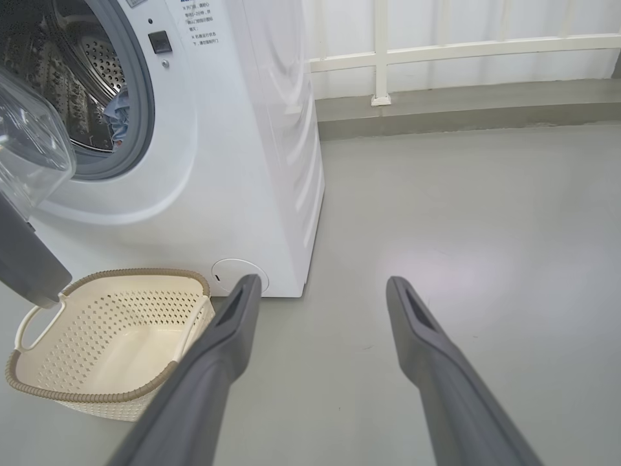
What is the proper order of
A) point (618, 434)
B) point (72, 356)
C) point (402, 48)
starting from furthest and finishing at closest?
point (402, 48) → point (72, 356) → point (618, 434)

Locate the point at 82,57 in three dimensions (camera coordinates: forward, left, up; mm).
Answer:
(591, 436, 335)

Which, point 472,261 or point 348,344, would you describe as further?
point 472,261

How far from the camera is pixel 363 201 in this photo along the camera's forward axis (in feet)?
2.70

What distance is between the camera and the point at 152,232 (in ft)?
1.70

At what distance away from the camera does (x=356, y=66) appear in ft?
3.43

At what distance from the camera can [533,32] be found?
3.197 ft

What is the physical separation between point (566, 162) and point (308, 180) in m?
0.71

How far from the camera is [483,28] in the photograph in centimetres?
99.7

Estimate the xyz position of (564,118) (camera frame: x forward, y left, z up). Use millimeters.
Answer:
(1005, -836, 376)

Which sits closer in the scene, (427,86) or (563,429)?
(563,429)

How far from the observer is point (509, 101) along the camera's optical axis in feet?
3.39

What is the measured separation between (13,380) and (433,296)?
0.65 metres

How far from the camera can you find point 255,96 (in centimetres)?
37.5

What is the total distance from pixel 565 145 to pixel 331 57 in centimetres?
77.1

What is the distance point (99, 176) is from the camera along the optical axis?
482 millimetres

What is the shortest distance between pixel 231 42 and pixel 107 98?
39.6 centimetres

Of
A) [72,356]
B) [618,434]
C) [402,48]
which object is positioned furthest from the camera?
[402,48]

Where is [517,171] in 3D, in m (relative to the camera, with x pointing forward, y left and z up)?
(0.832, -0.555, 0.165)

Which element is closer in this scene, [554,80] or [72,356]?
[72,356]

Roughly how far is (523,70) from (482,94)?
186 millimetres

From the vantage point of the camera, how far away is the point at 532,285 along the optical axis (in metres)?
0.54

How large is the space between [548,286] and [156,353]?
2.291ft
